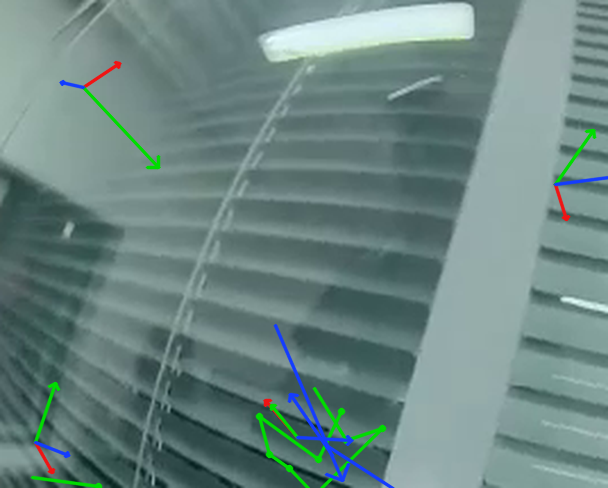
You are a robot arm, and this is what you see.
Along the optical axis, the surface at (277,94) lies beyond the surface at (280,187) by 5.3 cm.
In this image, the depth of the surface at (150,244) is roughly 26.7 cm.
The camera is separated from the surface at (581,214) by 12.6 cm.
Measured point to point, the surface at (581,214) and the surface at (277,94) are 22.5 cm apart.
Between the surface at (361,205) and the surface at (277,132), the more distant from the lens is the surface at (277,132).
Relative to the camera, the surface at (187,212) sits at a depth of 26.0 cm.
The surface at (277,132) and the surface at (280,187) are 5.0 cm apart.
